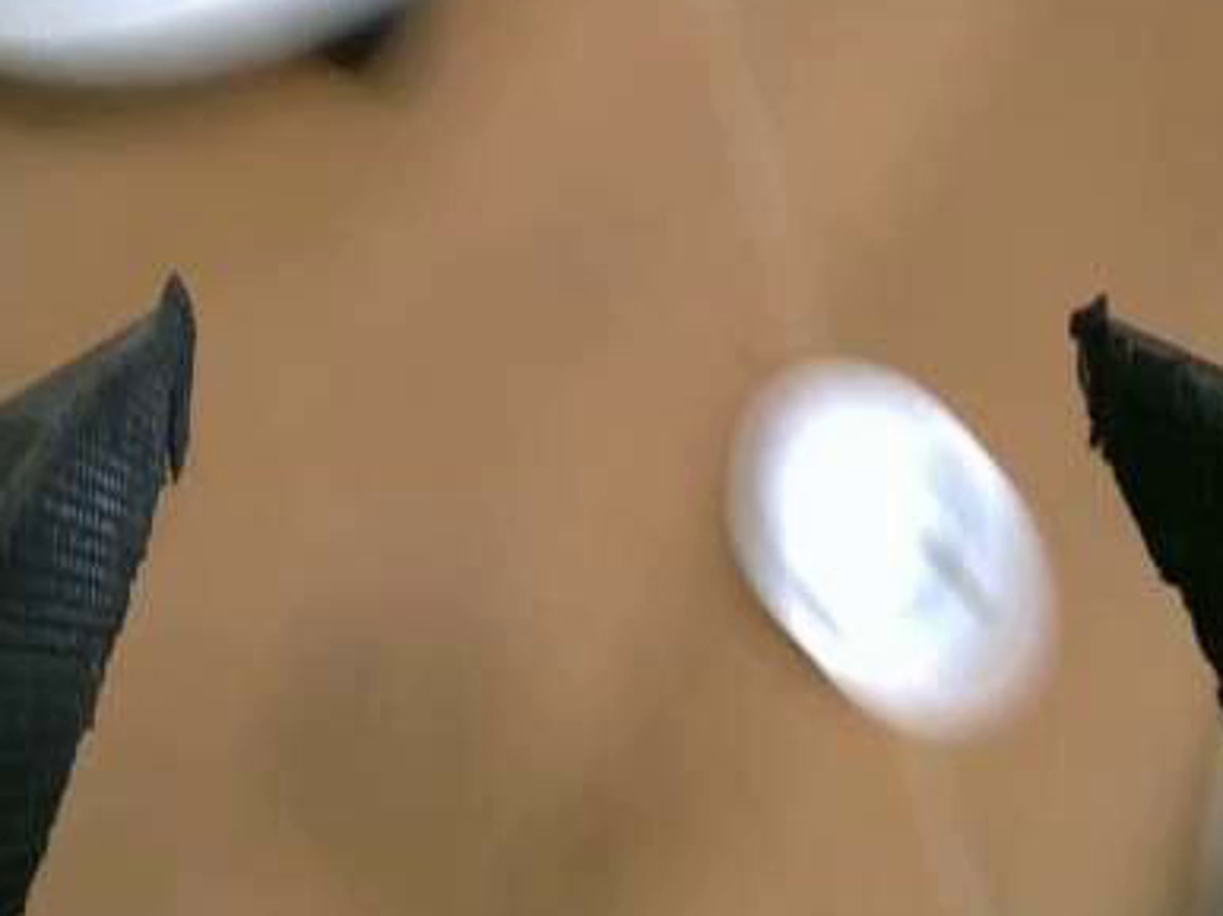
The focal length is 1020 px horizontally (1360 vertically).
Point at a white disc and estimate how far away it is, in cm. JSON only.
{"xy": [888, 543], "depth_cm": 36.0}
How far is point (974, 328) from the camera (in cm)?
40.2
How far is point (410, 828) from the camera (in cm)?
31.8
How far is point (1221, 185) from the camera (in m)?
0.436
